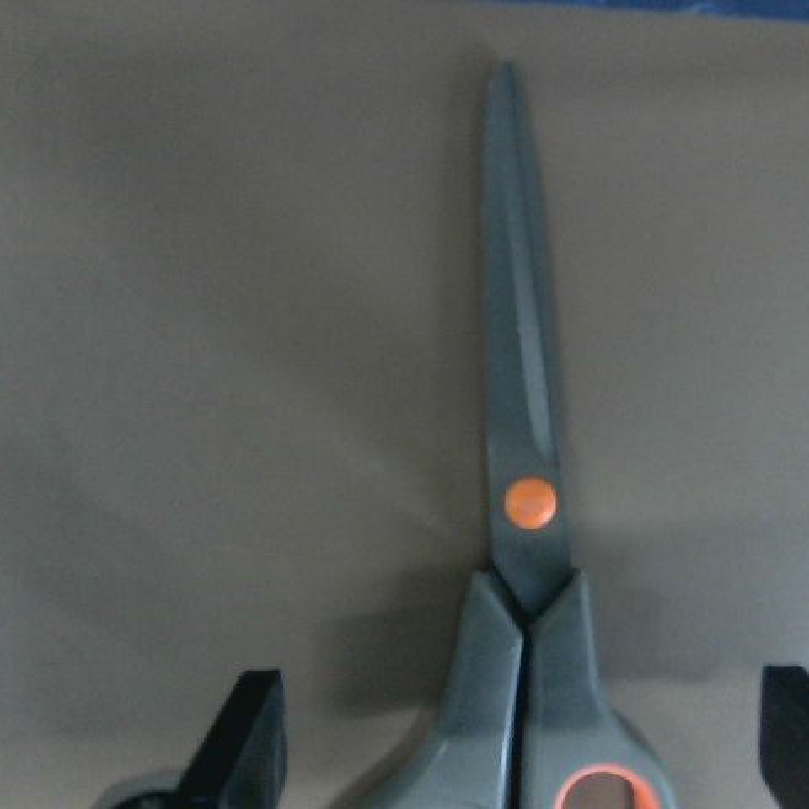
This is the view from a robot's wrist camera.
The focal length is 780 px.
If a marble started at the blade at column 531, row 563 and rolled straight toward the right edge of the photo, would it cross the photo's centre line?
no
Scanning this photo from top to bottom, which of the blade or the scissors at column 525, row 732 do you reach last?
the scissors
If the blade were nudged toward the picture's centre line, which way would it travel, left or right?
left
